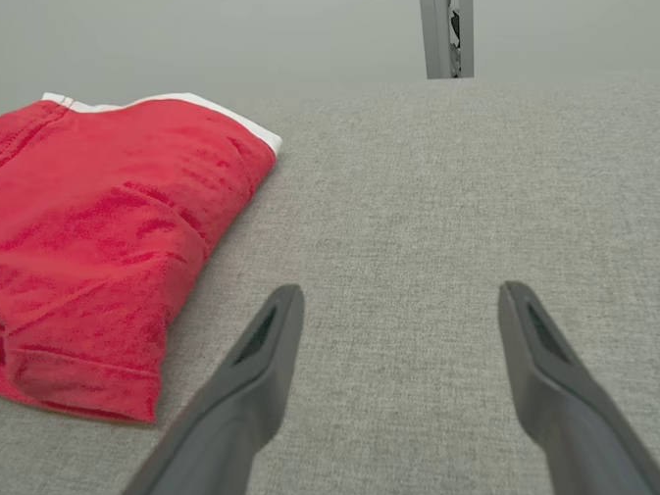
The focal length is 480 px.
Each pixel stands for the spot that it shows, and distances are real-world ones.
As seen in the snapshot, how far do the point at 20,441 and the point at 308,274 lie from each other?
11.9cm

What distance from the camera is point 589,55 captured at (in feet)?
1.967

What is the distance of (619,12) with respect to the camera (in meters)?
0.558

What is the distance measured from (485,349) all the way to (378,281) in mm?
54

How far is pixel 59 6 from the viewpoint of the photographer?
74.5 cm

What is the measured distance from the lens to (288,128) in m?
0.338

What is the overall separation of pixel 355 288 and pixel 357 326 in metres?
0.020

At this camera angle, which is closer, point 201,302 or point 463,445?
point 463,445

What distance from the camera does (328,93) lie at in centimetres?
39.5

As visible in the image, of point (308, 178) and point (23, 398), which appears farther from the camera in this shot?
point (308, 178)

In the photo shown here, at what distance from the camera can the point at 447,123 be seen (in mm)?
305

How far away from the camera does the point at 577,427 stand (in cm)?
6.8

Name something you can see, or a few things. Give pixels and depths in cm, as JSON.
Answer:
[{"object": "garment", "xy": [50, 246], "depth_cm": 19.3}]

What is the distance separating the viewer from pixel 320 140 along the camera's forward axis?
31.2 cm

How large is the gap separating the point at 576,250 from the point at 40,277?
201 millimetres

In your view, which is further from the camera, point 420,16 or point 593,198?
point 420,16

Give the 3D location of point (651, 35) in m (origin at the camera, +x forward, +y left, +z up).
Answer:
(0.563, -0.403, 0.269)

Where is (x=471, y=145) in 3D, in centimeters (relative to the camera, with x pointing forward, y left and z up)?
(27.3, -8.1, 5.9)
